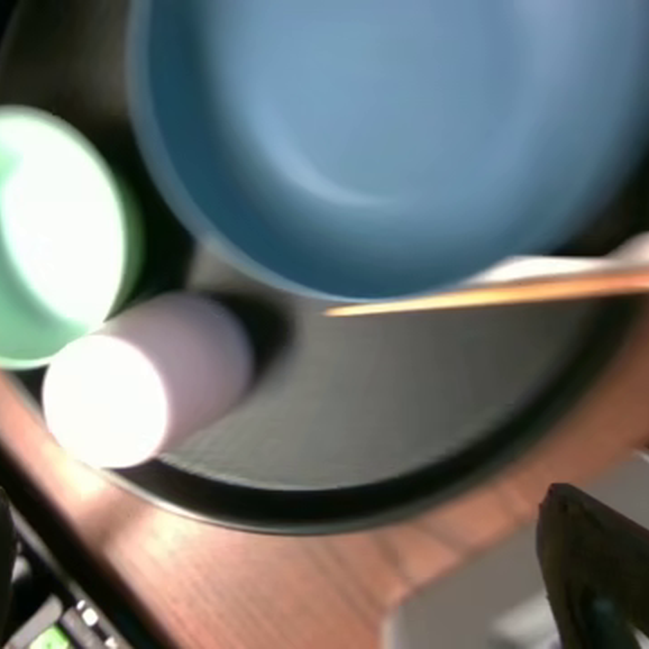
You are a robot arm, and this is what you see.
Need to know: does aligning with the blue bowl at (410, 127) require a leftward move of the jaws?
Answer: no
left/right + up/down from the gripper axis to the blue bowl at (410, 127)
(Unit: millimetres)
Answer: The gripper should go 60 millimetres right and 41 millimetres up.
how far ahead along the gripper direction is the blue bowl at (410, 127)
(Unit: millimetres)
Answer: 211 millimetres more.
